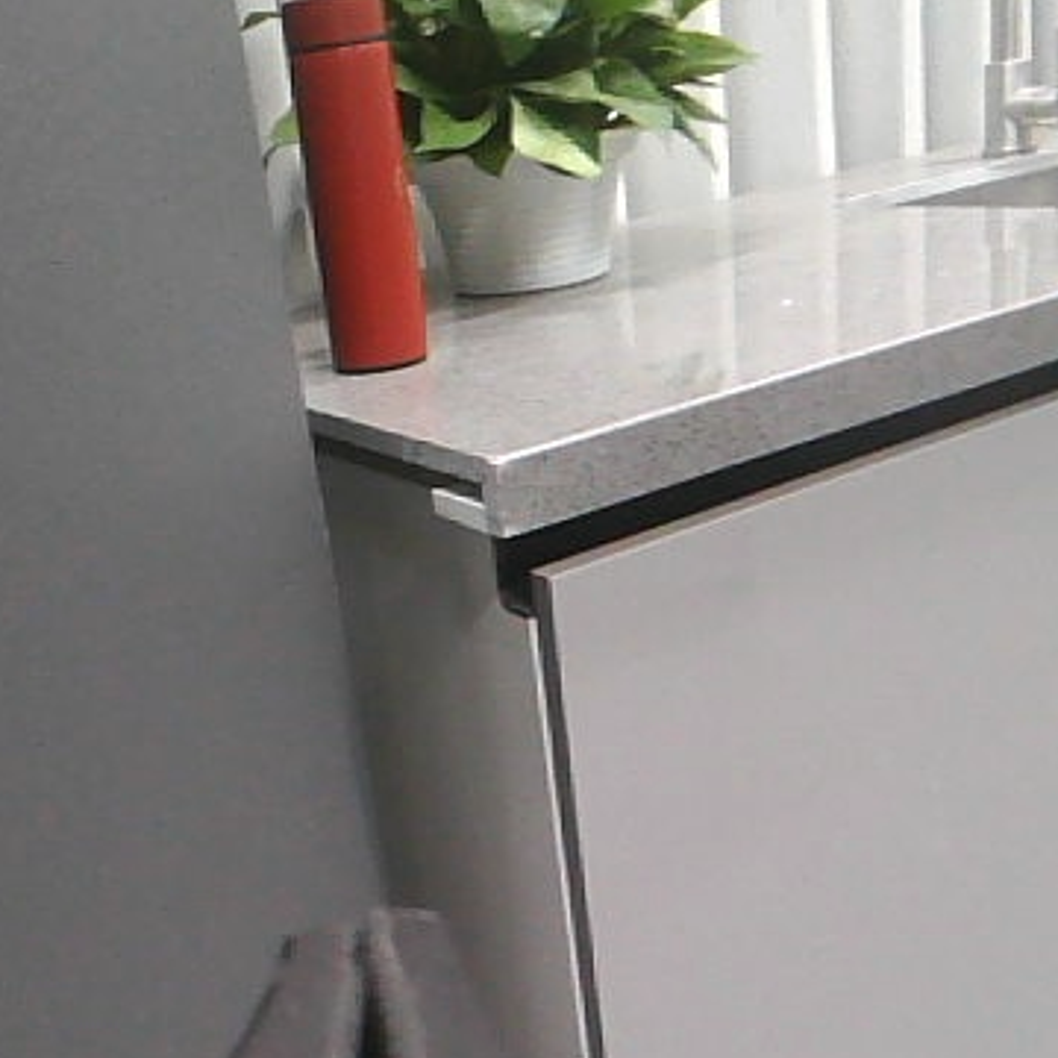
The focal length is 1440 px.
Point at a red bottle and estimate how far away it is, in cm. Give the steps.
Position in the image: (392, 301)
Opposite edges: (310, 188), (406, 174)
Span in pixels = √((406 − 310)² + (188 − 174)²) = 97 px
Real span ≈ 6.8 cm
Distance = focal length × real span / span in pixels = 1440 × 6.8 / 97 = 100.9 cm
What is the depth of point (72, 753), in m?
0.674
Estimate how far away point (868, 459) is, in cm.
90.8
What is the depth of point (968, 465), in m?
0.930
